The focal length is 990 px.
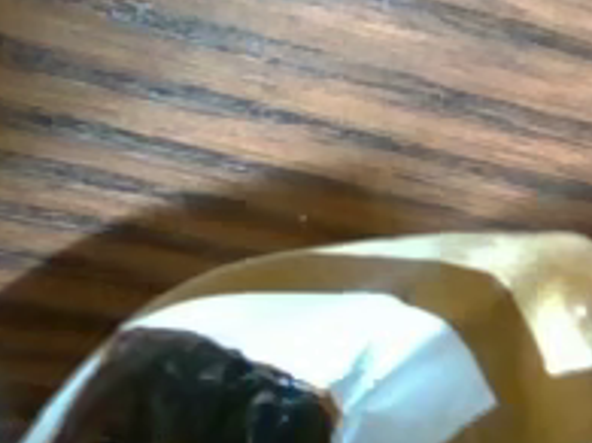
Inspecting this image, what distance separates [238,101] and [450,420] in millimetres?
35

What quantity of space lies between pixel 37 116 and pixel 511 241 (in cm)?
4.2

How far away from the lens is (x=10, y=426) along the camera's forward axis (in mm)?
80

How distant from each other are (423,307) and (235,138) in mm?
22

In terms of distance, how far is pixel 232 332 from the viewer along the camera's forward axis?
0.264 ft

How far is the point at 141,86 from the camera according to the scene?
0.239ft

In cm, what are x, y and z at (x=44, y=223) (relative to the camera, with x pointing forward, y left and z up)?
(7.4, 1.9, 0.0)

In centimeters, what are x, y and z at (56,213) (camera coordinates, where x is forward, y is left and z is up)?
(7.4, 1.8, 0.1)

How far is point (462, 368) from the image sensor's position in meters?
0.09

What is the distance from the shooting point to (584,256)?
9.0cm

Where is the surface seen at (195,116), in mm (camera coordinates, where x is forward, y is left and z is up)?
(75, 8, 8)

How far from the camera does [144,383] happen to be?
0.08 meters

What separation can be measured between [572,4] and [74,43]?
3.9cm

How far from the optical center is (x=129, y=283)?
0.08 metres

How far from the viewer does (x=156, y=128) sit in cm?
7.4

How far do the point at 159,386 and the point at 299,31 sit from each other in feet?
0.10

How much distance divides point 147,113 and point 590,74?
37 millimetres

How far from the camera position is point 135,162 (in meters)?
0.07
